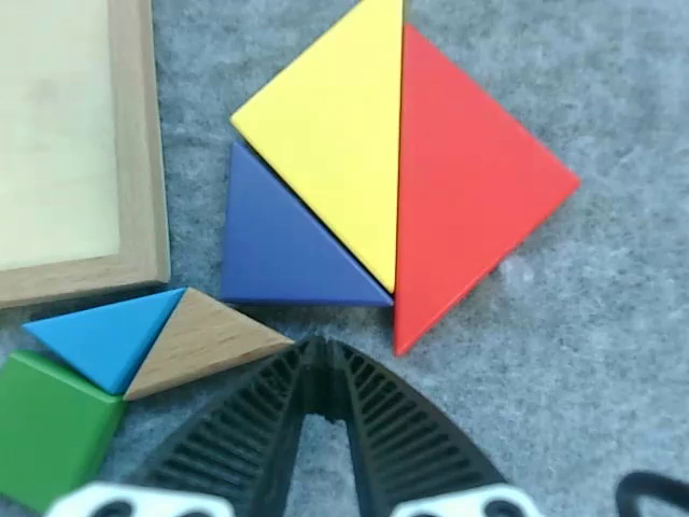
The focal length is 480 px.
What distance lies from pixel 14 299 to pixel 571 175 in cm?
15.6

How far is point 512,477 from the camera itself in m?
0.129

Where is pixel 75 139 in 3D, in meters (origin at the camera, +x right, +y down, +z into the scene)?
(-0.085, -0.036, 0.148)

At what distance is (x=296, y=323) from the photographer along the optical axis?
0.453ft

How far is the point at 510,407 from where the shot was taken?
131mm

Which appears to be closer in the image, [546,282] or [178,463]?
[178,463]

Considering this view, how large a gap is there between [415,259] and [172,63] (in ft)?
0.320

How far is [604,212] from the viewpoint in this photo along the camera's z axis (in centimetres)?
13.7

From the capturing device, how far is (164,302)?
13.3 centimetres

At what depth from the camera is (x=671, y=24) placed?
0.473ft

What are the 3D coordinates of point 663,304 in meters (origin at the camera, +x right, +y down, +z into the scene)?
(0.083, 0.012, 0.133)

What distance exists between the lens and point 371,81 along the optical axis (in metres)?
0.138

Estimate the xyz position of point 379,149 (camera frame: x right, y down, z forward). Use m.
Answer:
(0.006, -0.031, 0.135)

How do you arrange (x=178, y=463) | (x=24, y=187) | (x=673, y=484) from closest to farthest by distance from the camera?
(x=178, y=463)
(x=673, y=484)
(x=24, y=187)

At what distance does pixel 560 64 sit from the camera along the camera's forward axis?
0.144m

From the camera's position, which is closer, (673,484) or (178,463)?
(178,463)

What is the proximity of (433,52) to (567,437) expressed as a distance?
112mm

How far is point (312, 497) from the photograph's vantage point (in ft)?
0.430

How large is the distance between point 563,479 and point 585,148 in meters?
0.091

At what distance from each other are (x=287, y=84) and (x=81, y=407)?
0.105m

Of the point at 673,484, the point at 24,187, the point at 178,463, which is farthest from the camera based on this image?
the point at 24,187

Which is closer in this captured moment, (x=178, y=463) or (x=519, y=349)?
(x=178, y=463)

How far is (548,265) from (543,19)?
7.5 cm
